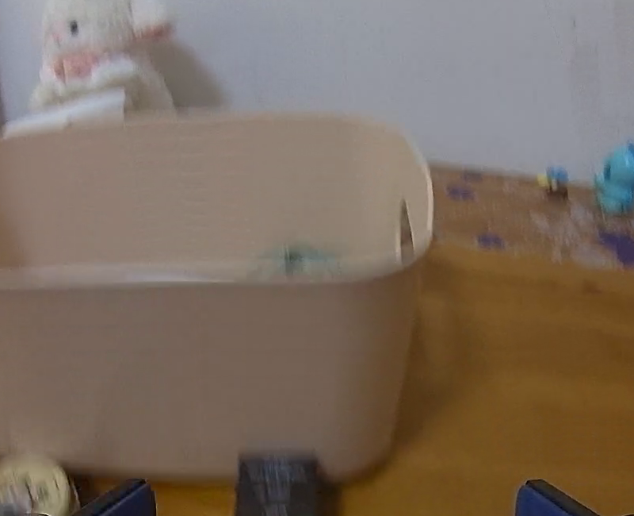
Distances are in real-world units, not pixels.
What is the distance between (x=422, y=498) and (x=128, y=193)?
0.880 ft

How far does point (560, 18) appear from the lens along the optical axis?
21.19 inches

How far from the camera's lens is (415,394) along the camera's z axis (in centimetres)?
31.3

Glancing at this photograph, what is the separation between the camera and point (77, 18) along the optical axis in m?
0.531

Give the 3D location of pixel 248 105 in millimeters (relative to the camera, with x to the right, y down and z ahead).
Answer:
(-78, -174, 654)

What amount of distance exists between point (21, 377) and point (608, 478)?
275 millimetres

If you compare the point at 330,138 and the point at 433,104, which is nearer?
the point at 330,138

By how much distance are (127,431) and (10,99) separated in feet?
2.125

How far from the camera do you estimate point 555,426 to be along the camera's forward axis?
289 millimetres

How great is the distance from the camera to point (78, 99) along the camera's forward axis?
21.17 inches

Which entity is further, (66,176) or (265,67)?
(265,67)

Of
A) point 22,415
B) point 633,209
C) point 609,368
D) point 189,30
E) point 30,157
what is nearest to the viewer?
point 22,415

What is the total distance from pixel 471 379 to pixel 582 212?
30.5 cm

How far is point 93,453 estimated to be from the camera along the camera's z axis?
9.32 inches

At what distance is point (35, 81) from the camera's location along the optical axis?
68.8cm

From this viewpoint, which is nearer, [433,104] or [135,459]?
[135,459]

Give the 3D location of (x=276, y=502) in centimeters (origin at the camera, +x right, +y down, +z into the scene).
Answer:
(-1.6, 9.2, 21.1)

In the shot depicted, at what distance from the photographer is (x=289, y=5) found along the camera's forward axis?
1.942 feet

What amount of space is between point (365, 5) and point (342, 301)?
0.477 metres

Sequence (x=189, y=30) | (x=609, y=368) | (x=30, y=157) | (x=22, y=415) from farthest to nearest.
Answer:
(x=189, y=30) → (x=30, y=157) → (x=609, y=368) → (x=22, y=415)

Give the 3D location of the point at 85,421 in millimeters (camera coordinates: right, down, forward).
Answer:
(-96, 64, 224)

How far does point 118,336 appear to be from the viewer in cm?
19.8

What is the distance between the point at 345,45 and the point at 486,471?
1.555ft
